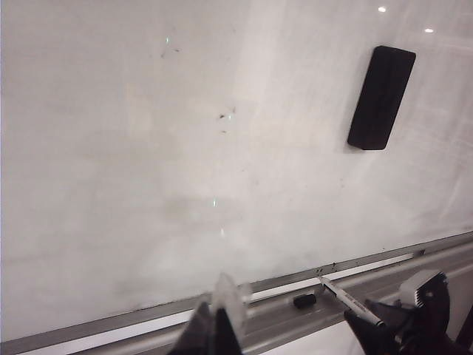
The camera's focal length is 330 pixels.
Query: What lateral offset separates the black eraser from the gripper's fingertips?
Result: 176 millimeters to the right or so.
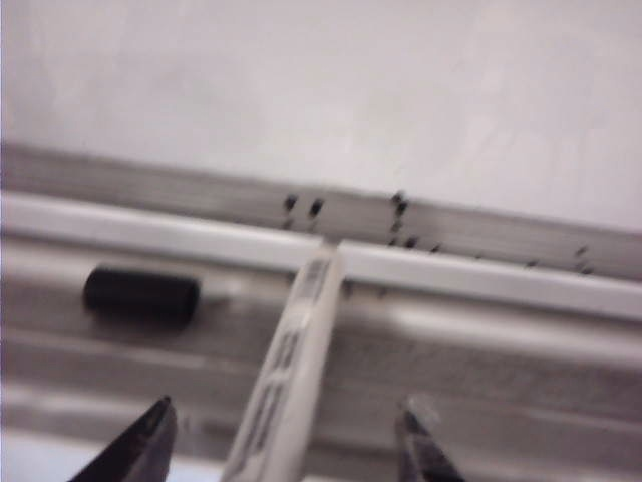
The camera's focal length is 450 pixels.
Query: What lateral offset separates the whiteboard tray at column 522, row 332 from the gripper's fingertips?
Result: 75 millimeters to the right or so.
